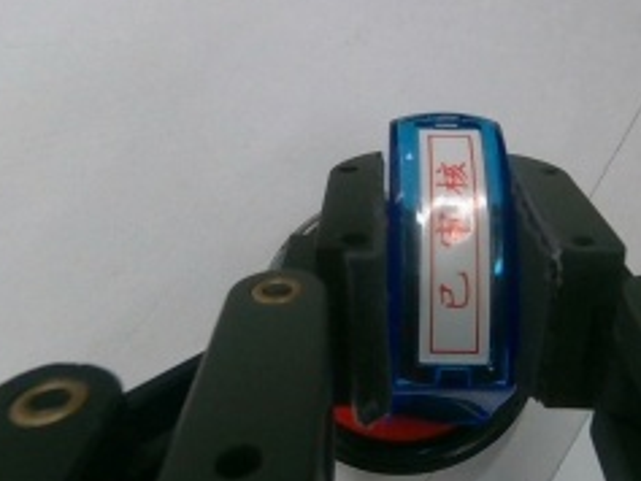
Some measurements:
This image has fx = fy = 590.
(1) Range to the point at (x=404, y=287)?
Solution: 10.0 cm
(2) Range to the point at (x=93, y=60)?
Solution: 18.6 cm
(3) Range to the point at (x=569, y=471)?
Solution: 13.3 cm
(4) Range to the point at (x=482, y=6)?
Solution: 18.8 cm
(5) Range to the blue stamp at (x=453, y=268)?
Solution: 9.8 cm
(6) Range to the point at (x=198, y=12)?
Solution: 19.1 cm
